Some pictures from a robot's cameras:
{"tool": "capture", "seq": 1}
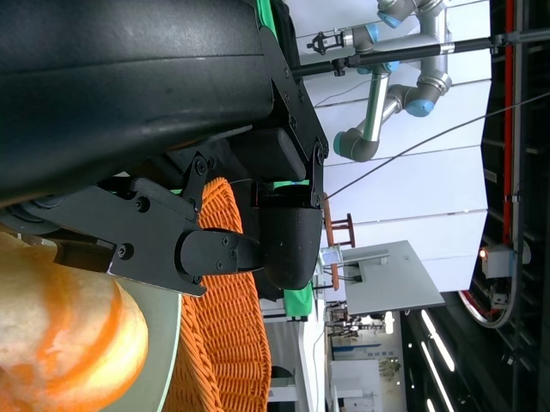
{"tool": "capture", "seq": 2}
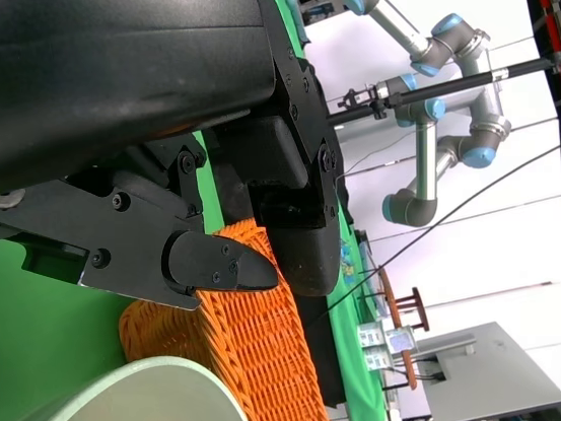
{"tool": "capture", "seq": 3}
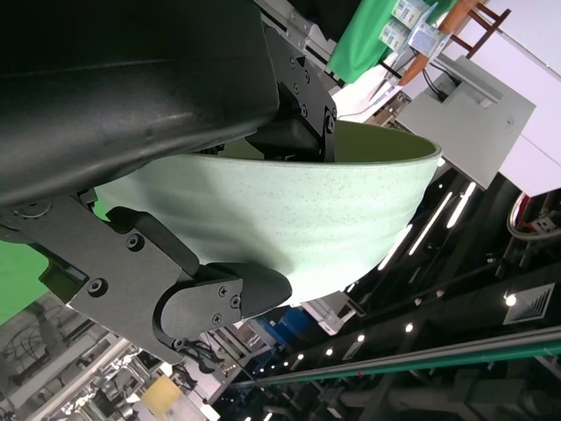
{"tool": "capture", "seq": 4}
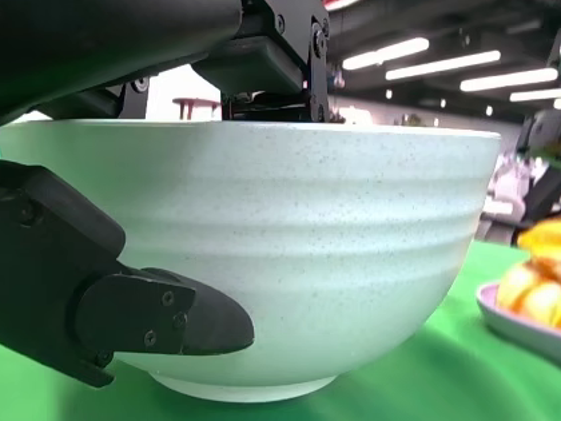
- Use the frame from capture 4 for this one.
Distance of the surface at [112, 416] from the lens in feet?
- Around 0.7 ft.
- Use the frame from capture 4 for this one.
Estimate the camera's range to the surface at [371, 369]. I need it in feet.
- Around 0.9 ft.
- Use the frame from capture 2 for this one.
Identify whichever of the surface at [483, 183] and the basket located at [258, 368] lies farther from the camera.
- It's the surface at [483, 183].
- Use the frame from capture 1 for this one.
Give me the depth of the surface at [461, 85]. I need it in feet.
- Approximately 6.1 ft.
